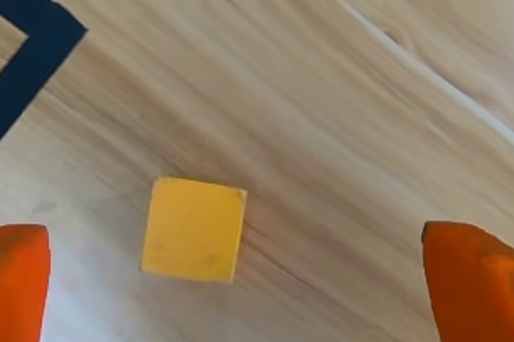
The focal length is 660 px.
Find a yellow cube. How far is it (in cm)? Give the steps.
Location: (198, 216)
Endpoints: (185, 278), (202, 182)
Span in the image = √((202 - 185)² + (278 - 182)²) = 97 px
Actual span ≈ 4.3 cm
Depth = focal length × actual span / span in the image = 660 × 4.3 / 97 = 29.3 cm
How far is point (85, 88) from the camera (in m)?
0.308
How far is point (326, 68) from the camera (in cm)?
31.8
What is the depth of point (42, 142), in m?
0.306
